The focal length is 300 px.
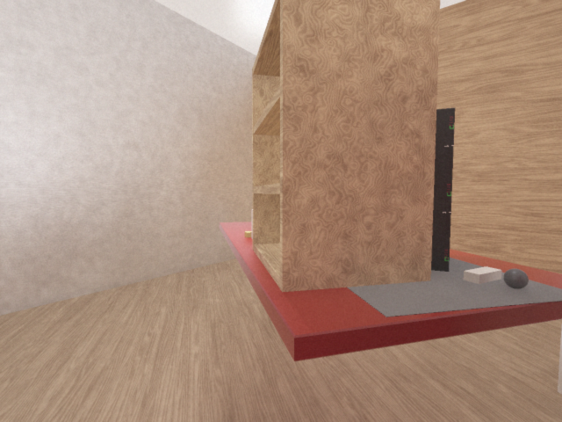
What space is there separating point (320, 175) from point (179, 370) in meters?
1.272

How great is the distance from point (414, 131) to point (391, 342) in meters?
0.324

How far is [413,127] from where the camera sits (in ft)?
1.565

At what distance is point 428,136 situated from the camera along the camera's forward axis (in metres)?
0.484

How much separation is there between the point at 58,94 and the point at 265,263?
2363 mm

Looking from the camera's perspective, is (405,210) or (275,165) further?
(275,165)

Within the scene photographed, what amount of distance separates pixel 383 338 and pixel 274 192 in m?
0.268

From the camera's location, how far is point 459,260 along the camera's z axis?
0.652 m

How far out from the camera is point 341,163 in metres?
0.453

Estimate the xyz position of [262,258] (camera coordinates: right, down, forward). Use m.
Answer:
(-0.038, 0.098, 0.617)

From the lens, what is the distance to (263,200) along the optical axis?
0.756m

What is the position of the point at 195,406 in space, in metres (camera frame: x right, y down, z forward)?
(-0.319, 0.728, 1.099)

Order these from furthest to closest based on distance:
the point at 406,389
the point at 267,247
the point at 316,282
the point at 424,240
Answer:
the point at 406,389 → the point at 267,247 → the point at 424,240 → the point at 316,282

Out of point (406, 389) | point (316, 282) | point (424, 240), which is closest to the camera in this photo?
point (316, 282)

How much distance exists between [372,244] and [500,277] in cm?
24.4

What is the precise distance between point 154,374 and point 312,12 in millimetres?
1454

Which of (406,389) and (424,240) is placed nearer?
(424,240)

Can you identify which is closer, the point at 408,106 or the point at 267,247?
the point at 408,106

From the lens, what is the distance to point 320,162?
17.53 inches

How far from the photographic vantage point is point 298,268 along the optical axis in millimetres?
448

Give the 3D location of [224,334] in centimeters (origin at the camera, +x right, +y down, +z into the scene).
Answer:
(-31.8, 69.2, 165.6)

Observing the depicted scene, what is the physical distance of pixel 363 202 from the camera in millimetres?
466

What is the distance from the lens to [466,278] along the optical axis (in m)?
0.503
